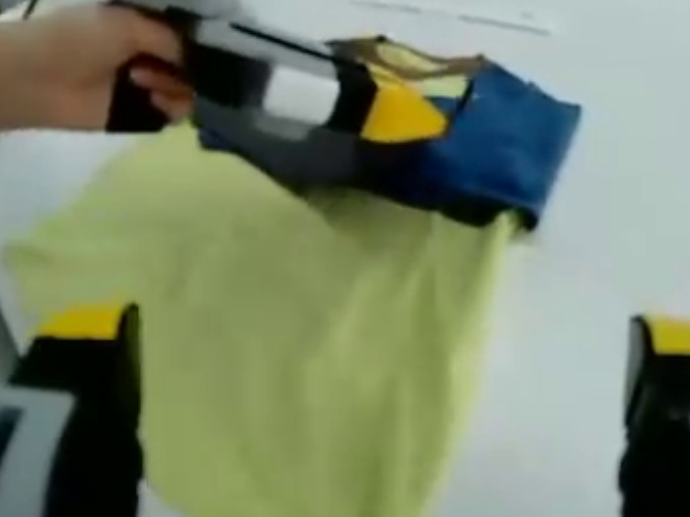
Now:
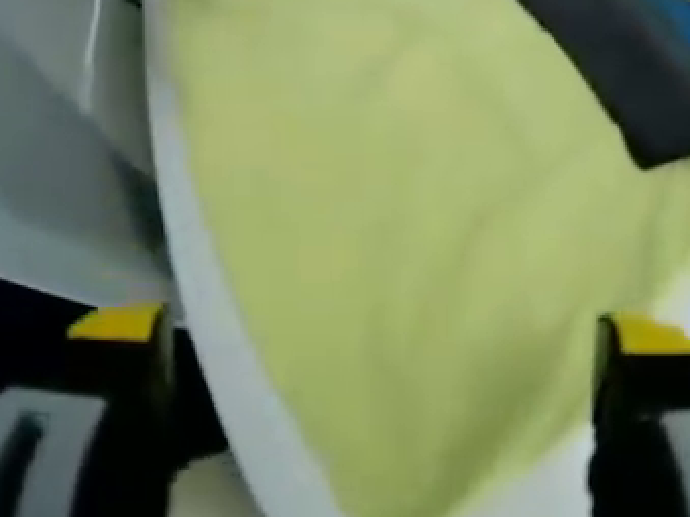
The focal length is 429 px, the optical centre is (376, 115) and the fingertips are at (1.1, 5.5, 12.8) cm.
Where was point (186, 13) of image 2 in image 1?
[25, 266]
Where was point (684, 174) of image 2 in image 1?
[444, 258]
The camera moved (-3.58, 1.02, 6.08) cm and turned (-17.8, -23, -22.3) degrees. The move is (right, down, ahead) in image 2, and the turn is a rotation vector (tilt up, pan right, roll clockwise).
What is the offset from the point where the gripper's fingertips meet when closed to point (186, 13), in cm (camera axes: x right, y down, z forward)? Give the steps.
In image 1: (25, 266)
Lens distortion: too large to triangulate
Estimated depth ≈ 29.7 cm
Right of the camera ≈ -14.5 cm
Down from the camera ≈ -7.8 cm
Offset = (right, down, depth) - fingertips = (-14.5, -7.8, 29.7) - (1.1, 5.5, 12.8) = (-15.6, -13.3, 16.9) cm
Between the fingers? no
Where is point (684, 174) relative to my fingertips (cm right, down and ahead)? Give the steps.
In image 1: (444, 258)
Lens distortion: too large to triangulate
Estimated depth ≈ 16.4 cm
Right of the camera ≈ 14.6 cm
Down from the camera ≈ 2.8 cm
Offset = (right, down, depth) - fingertips = (14.6, 2.8, 16.4) - (1.1, 5.5, 12.8) = (13.5, -2.7, 3.6) cm
Between the fingers? no
